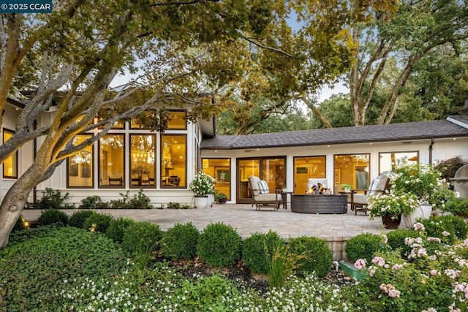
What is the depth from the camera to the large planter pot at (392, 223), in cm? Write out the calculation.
Edge pixels: (381, 221), (401, 221)
True size across the line of sight ≈ 33.5 cm
Apparent size = 401 - 381 = 20 px
Focal length ≈ 300 px
Distance = focal length × true size / apparent size = 300 × 33.5 / 20 = 502.5 cm
